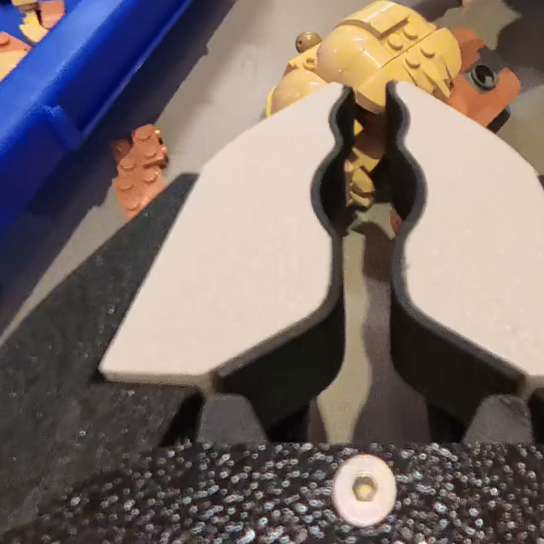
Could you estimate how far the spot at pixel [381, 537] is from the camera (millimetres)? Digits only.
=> 53
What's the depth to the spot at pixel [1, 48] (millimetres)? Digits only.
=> 212
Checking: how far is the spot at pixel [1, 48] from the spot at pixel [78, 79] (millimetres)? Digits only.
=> 76
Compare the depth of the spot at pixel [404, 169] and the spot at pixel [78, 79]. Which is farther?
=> spot at pixel [78, 79]
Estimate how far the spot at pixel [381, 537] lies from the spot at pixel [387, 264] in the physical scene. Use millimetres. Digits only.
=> 144
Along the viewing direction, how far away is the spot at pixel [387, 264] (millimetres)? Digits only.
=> 191
